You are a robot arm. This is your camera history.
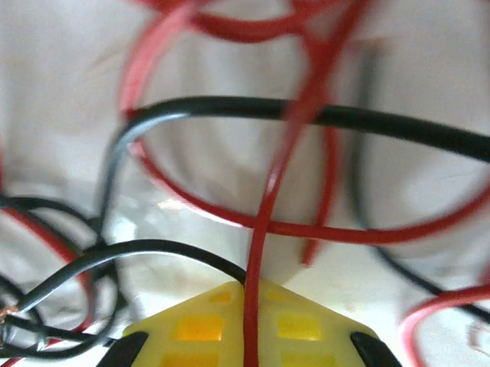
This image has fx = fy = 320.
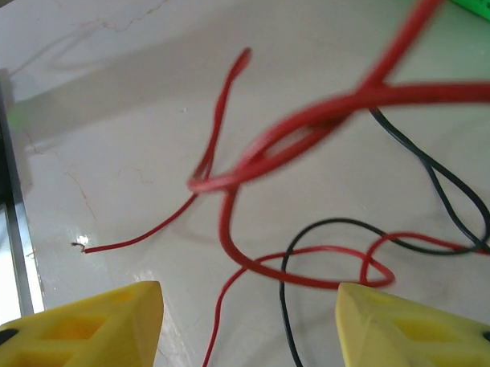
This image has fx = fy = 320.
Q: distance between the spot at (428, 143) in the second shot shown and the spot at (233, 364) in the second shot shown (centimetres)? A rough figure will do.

19cm

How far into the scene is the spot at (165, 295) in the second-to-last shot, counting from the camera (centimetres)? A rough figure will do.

10cm

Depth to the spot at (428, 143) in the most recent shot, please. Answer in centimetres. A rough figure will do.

22cm

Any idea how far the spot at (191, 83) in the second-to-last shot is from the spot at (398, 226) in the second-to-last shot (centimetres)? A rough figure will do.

6cm

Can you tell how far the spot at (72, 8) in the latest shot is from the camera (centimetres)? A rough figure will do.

41cm

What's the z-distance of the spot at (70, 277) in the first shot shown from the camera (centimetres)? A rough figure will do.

9cm

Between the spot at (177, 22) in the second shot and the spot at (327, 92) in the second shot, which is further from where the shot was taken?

the spot at (177, 22) in the second shot

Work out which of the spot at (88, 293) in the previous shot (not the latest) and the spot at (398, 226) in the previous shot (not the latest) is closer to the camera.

the spot at (398, 226) in the previous shot (not the latest)

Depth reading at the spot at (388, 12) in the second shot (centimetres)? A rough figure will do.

28cm

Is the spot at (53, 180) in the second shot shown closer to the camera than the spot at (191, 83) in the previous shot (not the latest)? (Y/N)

N

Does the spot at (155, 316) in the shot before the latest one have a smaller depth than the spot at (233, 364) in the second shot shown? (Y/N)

Y

